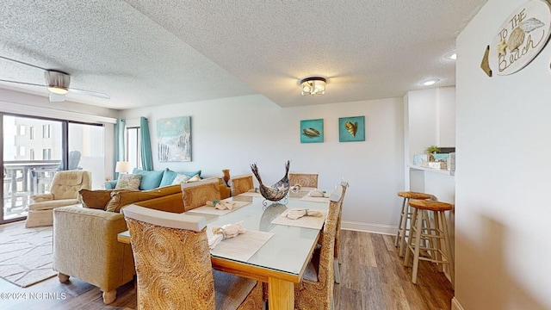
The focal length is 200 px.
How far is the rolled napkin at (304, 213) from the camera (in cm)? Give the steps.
Edges: (281, 215), (322, 212)
True size ~ 31.1 cm
Size in the image = sqrt((322 - 281)**2 + (215 - 212)**2) = 41 px
Distance from the camera = focal length * true size / size in the image = 200 * 31.1 / 41 = 151.7 cm
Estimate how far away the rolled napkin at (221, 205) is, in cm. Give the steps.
Edges: (206, 204), (237, 205)
True size ~ 27.9 cm
Size in the image = sqrt((237 - 206)**2 + (205 - 204)**2) = 31 px
Distance from the camera = focal length * true size / size in the image = 200 * 27.9 / 31 = 180.0 cm
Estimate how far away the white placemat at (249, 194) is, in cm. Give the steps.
Edges: (239, 194), (261, 196)
True size ~ 27.4 cm
Size in the image = sqrt((261 - 239)**2 + (196 - 194)**2) = 22 px
Distance from the camera = focal length * true size / size in the image = 200 * 27.4 / 22 = 249.1 cm
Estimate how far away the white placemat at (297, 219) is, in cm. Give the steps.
Edges: (272, 220), (322, 226)
True size ~ 35.4 cm
Size in the image = sqrt((322 - 272)**2 + (226 - 220)**2) = 50 px
Distance from the camera = focal length * true size / size in the image = 200 * 35.4 / 50 = 141.6 cm
